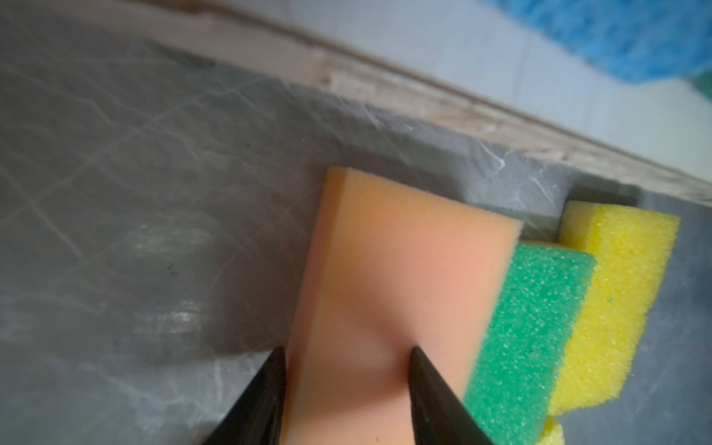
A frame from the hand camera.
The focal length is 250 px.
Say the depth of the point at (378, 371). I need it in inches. Approximately 3.4 inches.
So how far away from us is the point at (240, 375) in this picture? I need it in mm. Approximately 102 millimeters.
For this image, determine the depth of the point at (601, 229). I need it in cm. Approximately 12.7 centimeters.
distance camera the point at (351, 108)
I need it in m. Approximately 0.094 meters.
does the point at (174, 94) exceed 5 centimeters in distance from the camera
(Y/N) Y.
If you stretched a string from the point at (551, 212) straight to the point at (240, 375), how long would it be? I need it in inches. Approximately 6.8 inches.
